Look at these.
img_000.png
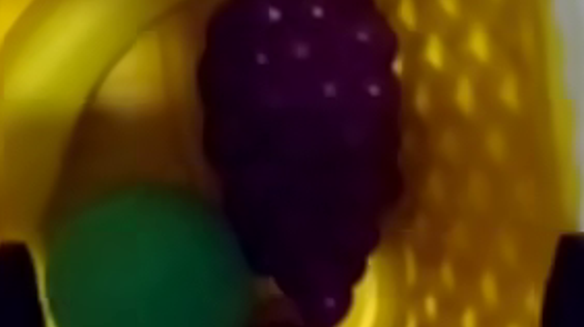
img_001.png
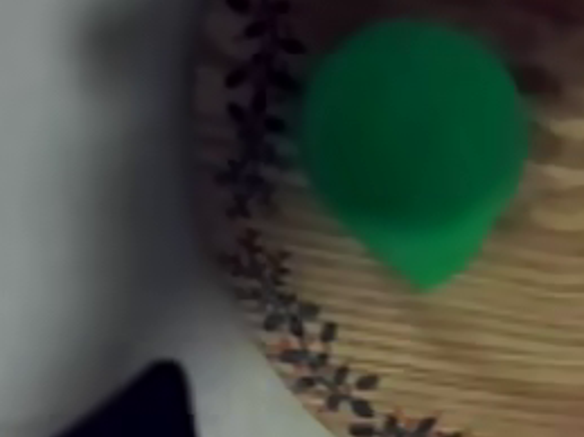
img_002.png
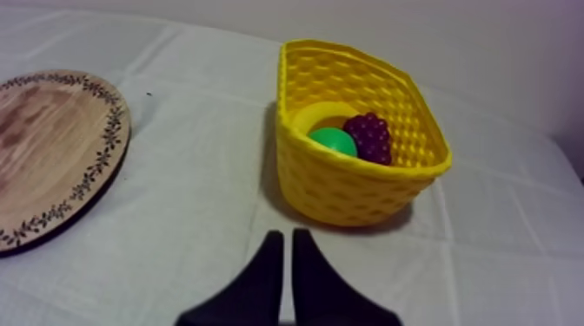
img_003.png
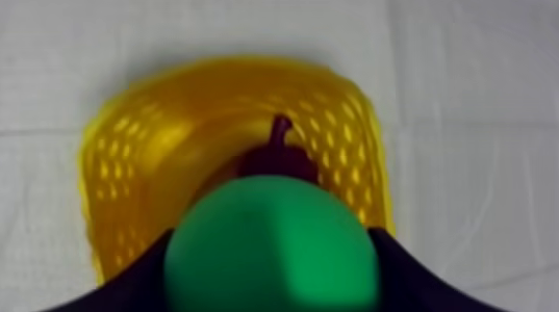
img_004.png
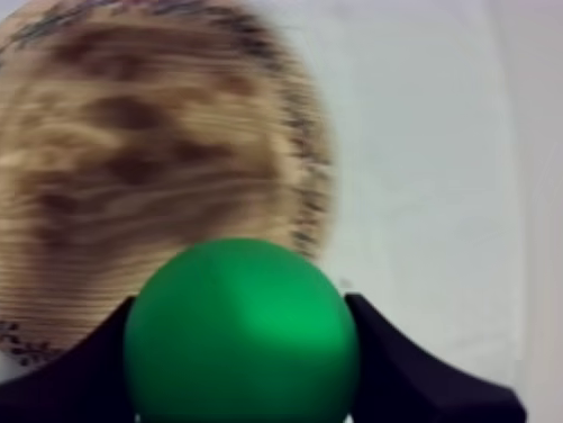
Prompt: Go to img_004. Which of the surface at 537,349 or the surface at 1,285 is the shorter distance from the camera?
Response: The surface at 1,285

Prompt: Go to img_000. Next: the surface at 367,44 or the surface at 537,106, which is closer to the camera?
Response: The surface at 537,106

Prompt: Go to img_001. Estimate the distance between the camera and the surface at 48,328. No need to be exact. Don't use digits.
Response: Thirty centimetres

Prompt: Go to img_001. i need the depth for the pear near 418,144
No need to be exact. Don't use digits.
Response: Twenty-one centimetres

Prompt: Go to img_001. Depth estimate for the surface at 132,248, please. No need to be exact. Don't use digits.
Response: Twenty-eight centimetres

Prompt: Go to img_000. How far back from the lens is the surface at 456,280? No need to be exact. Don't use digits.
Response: Twenty-four centimetres

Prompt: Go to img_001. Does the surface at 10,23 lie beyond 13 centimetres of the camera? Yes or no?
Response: Yes

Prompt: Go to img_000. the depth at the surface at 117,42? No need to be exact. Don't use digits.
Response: Twenty-three centimetres

